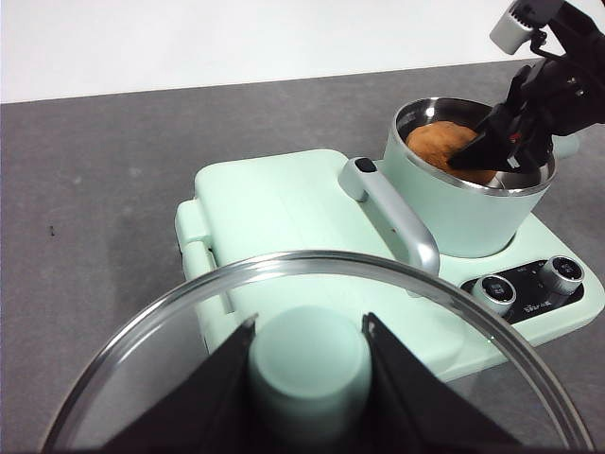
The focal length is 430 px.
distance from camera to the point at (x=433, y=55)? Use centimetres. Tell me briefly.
Estimated at 84.2 centimeters.

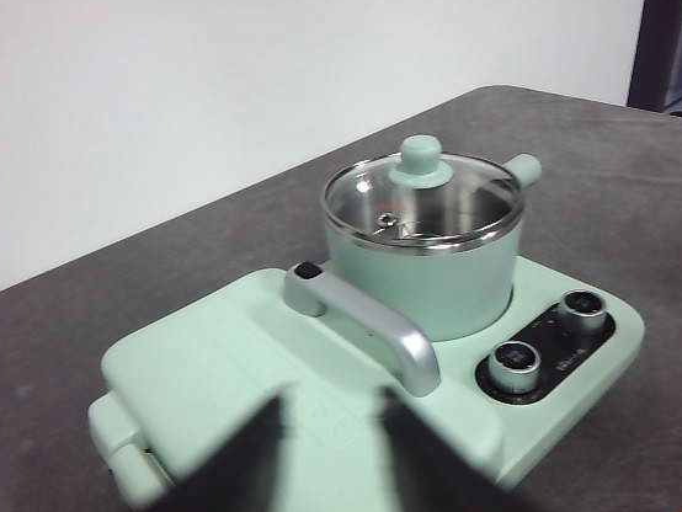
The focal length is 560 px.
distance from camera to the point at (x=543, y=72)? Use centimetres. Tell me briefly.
Estimated at 123.6 centimeters.

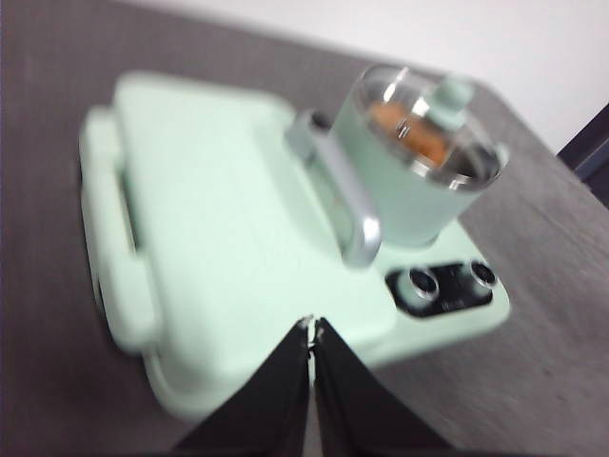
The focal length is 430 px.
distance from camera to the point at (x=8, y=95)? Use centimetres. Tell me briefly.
Estimated at 41.2 centimeters.

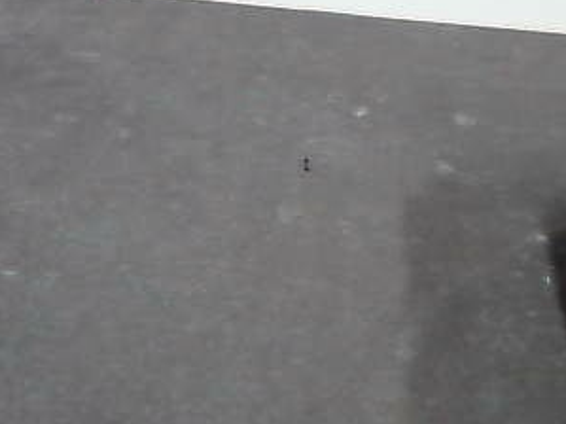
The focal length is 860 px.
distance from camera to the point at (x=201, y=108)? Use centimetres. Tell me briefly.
Estimated at 52.0 centimeters.

